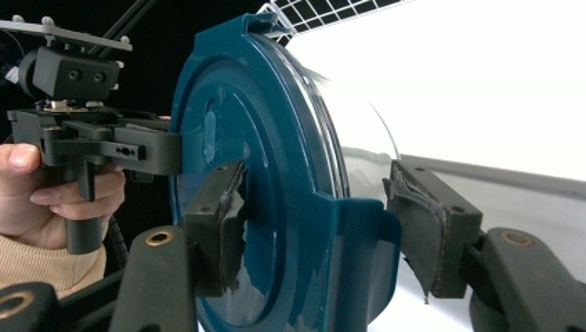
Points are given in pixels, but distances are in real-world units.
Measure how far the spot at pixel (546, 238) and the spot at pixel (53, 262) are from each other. 40.8 centimetres
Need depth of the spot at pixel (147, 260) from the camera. 5.9 centimetres
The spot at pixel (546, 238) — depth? 25.6 centimetres
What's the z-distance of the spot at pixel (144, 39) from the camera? 102.0 centimetres
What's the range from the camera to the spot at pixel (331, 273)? 7.0 centimetres
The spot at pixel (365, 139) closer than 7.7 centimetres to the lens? No
